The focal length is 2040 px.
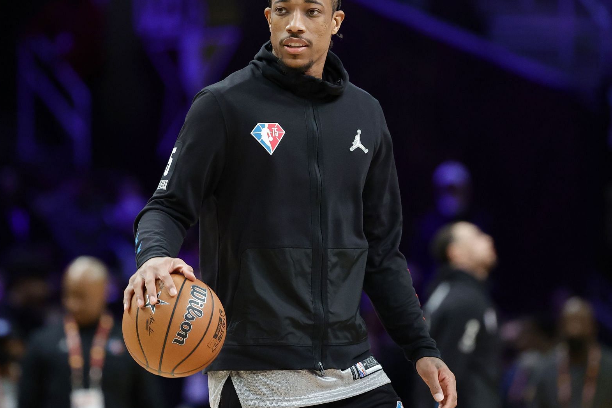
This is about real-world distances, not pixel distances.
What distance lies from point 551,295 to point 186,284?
15.5m

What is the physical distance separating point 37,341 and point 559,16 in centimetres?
961

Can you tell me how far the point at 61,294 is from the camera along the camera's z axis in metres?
25.7

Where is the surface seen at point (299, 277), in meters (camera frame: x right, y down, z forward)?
(-0.02, 0.19, 5.33)

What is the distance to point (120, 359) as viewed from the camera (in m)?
11.9

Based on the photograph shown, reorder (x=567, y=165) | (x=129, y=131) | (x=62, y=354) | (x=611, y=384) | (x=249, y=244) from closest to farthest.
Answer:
1. (x=249, y=244)
2. (x=62, y=354)
3. (x=611, y=384)
4. (x=567, y=165)
5. (x=129, y=131)

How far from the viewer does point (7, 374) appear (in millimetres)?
16318

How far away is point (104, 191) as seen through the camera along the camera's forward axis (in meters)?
27.3

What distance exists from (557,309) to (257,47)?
18.1 feet

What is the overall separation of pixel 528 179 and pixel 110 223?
8.37 metres

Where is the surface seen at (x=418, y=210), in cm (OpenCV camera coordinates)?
(117, 7, 2116)

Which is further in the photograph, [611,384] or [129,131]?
[129,131]

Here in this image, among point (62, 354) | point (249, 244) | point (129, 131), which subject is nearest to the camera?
point (249, 244)

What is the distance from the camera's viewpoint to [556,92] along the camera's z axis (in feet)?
65.9

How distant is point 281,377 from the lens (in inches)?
209

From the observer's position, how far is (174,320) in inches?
188

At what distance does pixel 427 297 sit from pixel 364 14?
7400 millimetres

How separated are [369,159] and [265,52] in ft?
1.38

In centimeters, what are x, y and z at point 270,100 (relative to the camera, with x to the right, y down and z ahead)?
(-10, -28, 555)

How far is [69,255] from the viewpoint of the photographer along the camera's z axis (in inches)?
1113

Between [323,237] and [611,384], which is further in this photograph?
[611,384]

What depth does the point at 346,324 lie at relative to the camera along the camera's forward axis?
18.0 ft

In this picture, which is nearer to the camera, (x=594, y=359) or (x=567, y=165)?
(x=594, y=359)
